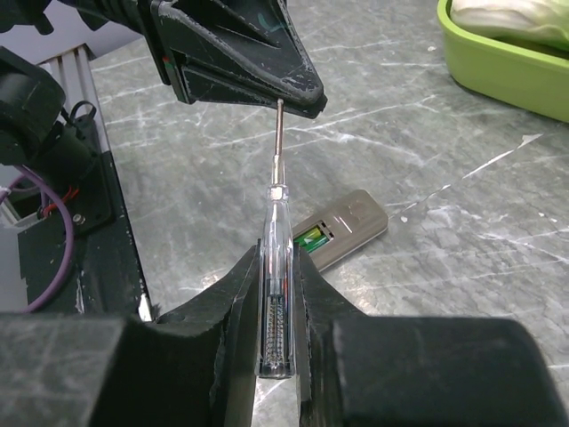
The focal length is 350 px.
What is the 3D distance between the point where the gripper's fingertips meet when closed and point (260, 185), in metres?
0.24

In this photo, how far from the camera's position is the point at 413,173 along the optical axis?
1.187 feet

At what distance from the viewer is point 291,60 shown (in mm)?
167

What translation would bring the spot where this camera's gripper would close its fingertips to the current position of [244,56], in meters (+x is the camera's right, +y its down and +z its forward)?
(-0.016, -0.092, 0.015)

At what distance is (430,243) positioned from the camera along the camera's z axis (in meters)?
0.32

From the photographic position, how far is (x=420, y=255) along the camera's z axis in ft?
1.04

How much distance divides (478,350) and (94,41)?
741 millimetres

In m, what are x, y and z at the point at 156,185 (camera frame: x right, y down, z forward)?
(-0.160, -0.031, 0.415)

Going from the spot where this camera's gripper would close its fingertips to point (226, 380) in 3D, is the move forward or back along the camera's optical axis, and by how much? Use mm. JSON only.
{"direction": "back", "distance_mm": 86}

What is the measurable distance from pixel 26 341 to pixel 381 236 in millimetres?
320

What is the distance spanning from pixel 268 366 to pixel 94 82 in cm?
58.9

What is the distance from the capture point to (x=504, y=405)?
0.098 feet

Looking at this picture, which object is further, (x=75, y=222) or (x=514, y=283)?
(x=75, y=222)

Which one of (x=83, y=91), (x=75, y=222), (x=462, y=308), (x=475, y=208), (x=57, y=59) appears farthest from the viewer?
(x=57, y=59)

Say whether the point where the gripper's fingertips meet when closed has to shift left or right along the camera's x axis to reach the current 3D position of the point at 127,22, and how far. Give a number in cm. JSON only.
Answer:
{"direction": "left", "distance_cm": 9.3}

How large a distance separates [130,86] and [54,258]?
0.28m

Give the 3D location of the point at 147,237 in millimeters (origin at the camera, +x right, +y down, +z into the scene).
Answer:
(-157, 29, 380)

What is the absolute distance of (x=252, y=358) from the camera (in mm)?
101

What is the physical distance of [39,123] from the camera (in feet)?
1.11

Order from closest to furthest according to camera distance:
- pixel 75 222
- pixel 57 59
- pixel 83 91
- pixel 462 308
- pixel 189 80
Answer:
1. pixel 189 80
2. pixel 462 308
3. pixel 75 222
4. pixel 83 91
5. pixel 57 59

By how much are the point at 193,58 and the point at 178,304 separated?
23.9 cm

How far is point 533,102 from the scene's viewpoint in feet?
1.16

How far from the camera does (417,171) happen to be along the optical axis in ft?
1.19

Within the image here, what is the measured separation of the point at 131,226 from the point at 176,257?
0.250 ft

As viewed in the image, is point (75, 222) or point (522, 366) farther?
point (75, 222)

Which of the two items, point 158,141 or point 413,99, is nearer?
point 413,99

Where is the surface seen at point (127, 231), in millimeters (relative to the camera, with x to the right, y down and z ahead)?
(-181, 22, 386)
